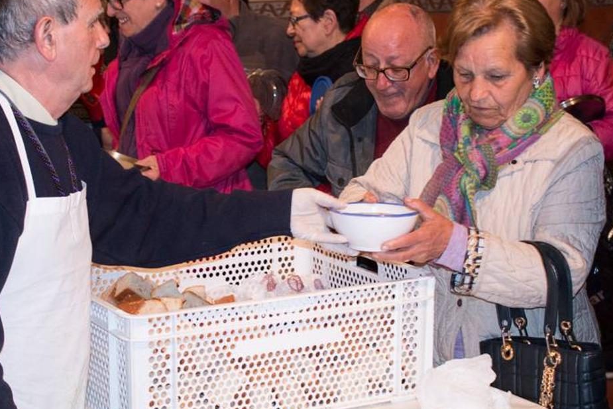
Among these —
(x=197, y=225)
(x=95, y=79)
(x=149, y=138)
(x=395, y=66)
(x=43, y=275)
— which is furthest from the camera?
(x=95, y=79)

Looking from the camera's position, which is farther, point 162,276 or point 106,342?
point 162,276

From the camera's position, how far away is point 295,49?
4658 millimetres

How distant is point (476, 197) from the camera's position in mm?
2465

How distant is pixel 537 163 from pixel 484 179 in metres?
0.12

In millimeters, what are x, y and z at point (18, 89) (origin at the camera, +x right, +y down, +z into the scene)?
(-481, -191, 1738)

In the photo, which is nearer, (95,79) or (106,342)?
(106,342)

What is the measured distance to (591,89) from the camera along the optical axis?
3630mm

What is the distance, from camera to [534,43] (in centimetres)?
245

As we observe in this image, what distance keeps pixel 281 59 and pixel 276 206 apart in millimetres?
2530

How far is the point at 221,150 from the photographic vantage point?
3.31 metres

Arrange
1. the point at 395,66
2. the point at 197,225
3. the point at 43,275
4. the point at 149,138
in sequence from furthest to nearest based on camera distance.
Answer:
1. the point at 149,138
2. the point at 395,66
3. the point at 197,225
4. the point at 43,275

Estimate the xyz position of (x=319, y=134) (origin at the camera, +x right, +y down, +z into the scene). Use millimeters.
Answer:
(40, -211, 3194)

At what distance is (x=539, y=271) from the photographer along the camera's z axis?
2.20 metres

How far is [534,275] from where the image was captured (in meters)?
2.20

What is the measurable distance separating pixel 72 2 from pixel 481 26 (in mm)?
1073

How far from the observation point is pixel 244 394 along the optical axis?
1.92 metres

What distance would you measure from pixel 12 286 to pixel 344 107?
63.2 inches

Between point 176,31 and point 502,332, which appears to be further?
point 176,31

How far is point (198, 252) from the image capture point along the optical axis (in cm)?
218

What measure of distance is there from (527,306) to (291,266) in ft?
1.83

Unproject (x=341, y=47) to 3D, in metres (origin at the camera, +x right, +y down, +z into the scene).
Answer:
(0.13, -0.56, 3.77)

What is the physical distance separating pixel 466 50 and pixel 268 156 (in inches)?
63.4
